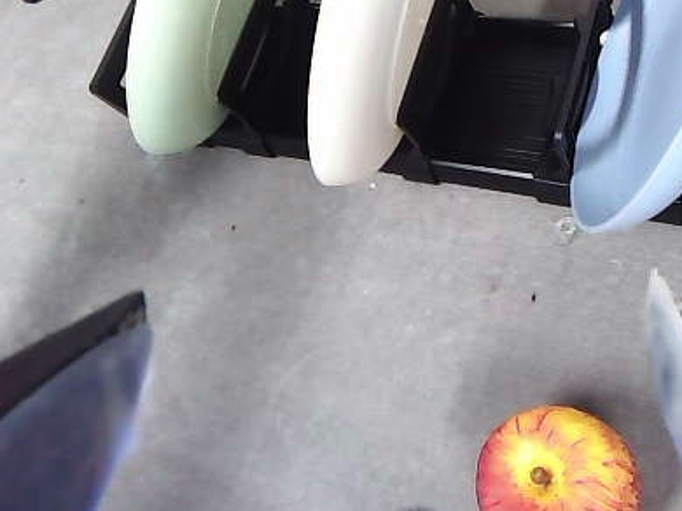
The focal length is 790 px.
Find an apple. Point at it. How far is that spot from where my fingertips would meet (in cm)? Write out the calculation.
Where the fingertips would meet: at (405, 314), depth: about 13.4 cm
Apple: at (556, 469), depth: about 34.6 cm
Ahead = object depth - fingertip depth = 34.6 - 13.4 = 21.2 cm
Right of the fingertips: about 6.6 cm
Down from the fingertips: about 10.9 cm
Straight-line distance = sqrt(ahead^2 + right^2 + down^2) = sqrt(21.2^2 + 6.6^2 + 10.9^2) = 24.7 cm
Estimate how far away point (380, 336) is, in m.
0.466
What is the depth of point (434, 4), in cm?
44.8
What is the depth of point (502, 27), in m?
0.506
